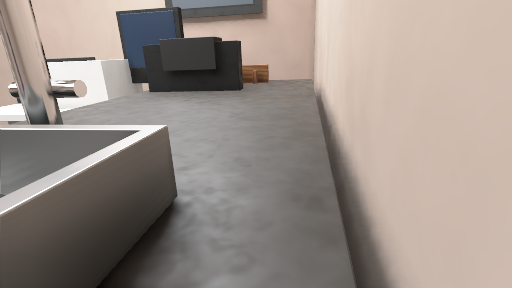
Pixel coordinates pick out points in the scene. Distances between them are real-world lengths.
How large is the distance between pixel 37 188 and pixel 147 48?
1287 millimetres

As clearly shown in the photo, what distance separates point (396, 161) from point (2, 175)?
45.0 centimetres

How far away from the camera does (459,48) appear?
0.414ft

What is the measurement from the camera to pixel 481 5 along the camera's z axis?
0.111 m

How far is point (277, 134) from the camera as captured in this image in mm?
574

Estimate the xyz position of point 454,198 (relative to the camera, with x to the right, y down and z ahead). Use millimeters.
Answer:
(92, 25, 128)

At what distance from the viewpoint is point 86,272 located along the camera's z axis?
196 mm

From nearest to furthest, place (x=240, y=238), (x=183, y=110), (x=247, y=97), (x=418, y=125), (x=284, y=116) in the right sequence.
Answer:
(x=418, y=125)
(x=240, y=238)
(x=284, y=116)
(x=183, y=110)
(x=247, y=97)

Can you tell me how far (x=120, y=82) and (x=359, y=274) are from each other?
1817mm

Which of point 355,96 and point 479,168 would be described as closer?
point 479,168

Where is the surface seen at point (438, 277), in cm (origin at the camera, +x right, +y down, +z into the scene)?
(9.4, 6.9, 14.2)

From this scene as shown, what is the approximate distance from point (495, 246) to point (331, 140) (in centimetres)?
63.0

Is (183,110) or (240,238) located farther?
(183,110)

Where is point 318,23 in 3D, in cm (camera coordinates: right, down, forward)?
(36.2, -69.8, 159.8)

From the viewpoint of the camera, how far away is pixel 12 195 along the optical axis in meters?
0.159

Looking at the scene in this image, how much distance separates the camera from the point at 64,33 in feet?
8.594

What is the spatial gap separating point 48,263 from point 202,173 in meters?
0.240

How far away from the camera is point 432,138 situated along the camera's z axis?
0.497ft

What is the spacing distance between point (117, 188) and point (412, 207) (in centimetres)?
22.0

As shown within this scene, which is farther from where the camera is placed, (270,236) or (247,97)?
(247,97)

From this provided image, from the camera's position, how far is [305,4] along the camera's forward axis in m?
2.198

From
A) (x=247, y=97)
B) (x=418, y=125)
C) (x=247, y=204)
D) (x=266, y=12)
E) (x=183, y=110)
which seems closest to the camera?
(x=418, y=125)

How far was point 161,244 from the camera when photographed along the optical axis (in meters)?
0.252
